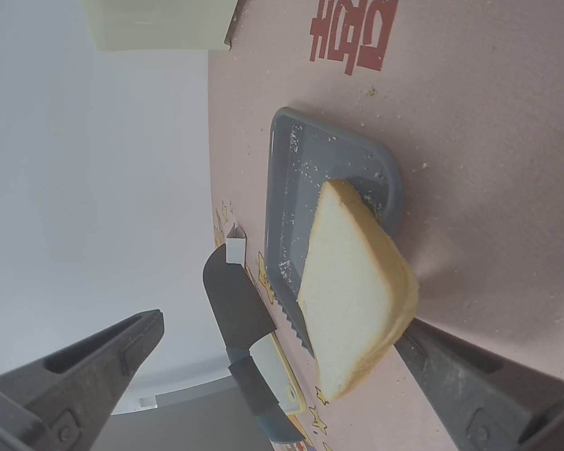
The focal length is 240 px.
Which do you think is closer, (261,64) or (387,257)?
(387,257)

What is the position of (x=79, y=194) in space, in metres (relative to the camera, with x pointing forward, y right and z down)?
(0.402, -0.430, -0.056)

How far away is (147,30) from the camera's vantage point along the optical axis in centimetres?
17.4

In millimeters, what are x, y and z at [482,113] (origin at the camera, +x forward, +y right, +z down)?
(54, 62, -32)

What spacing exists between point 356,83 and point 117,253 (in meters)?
0.650

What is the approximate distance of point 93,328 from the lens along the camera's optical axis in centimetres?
67.1

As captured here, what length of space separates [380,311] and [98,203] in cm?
57.0

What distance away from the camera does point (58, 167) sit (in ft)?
1.141

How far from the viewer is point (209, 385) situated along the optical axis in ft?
4.659

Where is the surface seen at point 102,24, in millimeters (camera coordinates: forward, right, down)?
(144, -176, -192)

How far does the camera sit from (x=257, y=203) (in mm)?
252

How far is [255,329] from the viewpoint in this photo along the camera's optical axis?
27.8 centimetres

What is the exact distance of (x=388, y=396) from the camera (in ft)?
0.387

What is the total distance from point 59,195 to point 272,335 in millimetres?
504

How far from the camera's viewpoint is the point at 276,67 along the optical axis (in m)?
0.154

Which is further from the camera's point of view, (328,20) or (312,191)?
(312,191)

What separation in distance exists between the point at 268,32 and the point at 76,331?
1.032 m

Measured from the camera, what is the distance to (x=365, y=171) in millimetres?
103

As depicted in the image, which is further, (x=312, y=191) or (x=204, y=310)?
(x=204, y=310)

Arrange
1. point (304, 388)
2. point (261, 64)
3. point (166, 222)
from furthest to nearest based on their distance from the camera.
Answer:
point (166, 222), point (304, 388), point (261, 64)

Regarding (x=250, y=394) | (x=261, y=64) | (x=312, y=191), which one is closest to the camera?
(x=312, y=191)

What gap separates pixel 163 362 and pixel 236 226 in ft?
3.508

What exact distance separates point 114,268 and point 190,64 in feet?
1.787
